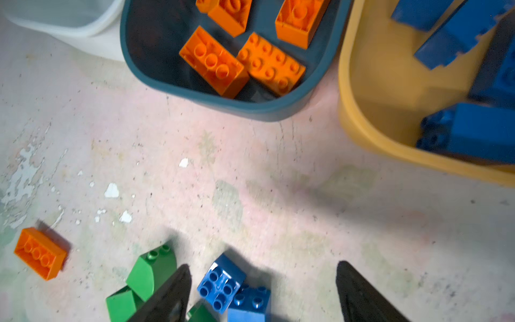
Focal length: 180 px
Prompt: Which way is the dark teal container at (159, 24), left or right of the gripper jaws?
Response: The dark teal container at (159, 24)? left.

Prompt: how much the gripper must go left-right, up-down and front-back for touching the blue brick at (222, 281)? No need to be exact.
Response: That's 3 cm left, 7 cm down and 4 cm forward.

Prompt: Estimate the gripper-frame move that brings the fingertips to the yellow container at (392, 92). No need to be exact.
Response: You'd move 12 cm right, 7 cm up and 11 cm forward.

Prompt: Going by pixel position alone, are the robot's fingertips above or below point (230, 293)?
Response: The robot's fingertips appear above point (230, 293) in the photo.

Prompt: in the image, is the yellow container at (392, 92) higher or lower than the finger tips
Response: In the image, the yellow container at (392, 92) appears higher than the finger tips.

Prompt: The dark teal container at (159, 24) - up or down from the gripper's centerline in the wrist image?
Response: Nudge it up.

